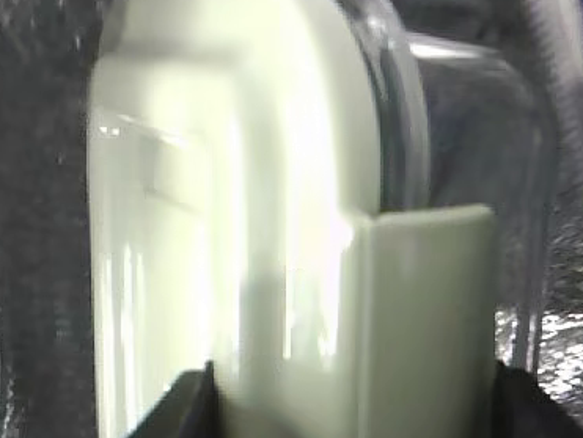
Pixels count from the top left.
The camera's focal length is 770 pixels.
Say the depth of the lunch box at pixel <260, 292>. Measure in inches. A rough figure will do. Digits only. 4
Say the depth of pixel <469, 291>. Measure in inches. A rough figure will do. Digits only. 4
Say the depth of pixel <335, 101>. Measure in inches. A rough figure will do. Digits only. 4
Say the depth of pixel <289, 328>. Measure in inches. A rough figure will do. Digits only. 4
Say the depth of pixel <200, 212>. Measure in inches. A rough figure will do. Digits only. 4
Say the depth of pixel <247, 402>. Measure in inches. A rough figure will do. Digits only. 4
